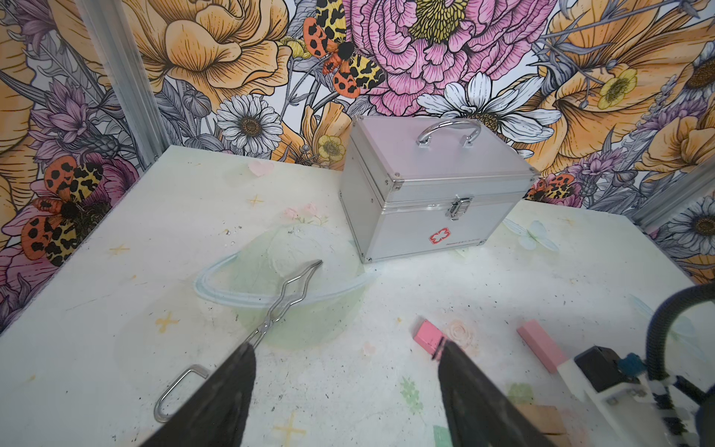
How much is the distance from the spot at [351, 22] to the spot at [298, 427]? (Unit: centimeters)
51.2 cm.

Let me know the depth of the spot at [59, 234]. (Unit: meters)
0.360 m.

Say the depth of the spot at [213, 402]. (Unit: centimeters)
6.7 cm.

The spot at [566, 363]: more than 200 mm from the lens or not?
Yes.

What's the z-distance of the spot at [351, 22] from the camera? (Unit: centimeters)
39.8 cm.

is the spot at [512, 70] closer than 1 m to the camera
Yes.

